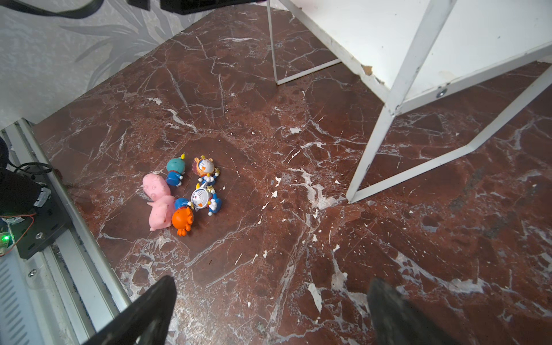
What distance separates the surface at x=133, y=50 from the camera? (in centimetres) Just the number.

61.3

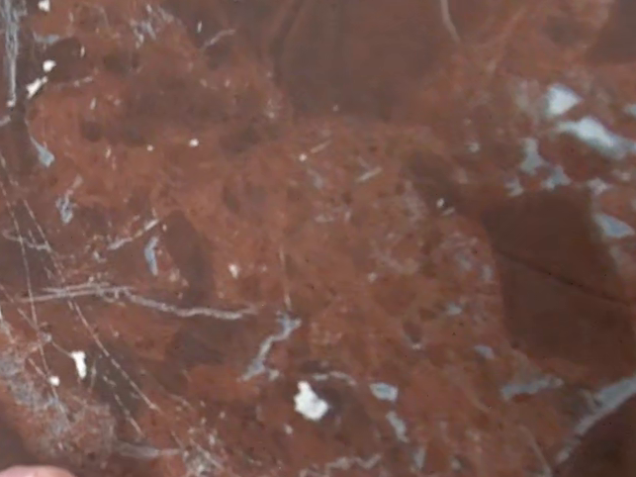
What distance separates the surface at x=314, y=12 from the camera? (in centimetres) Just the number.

15.8

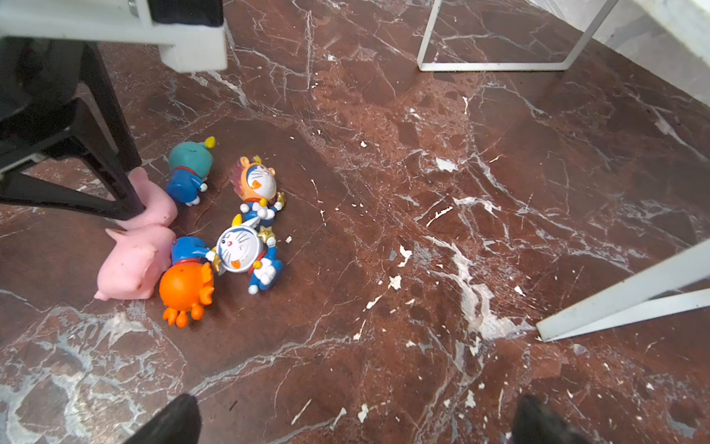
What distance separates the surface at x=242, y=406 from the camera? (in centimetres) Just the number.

17.8

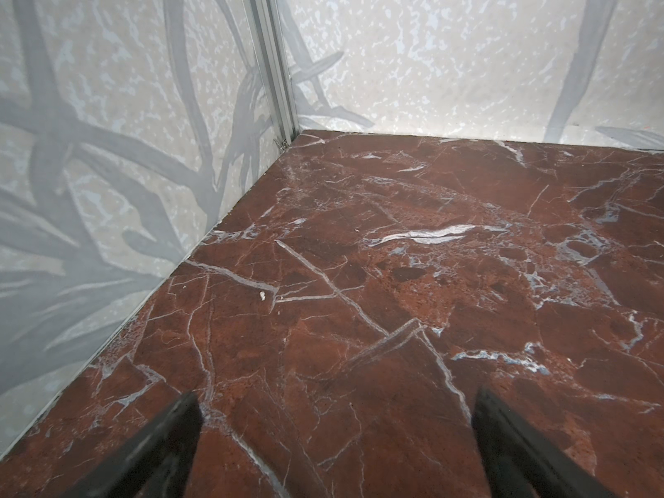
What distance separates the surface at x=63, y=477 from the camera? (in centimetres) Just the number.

16.4

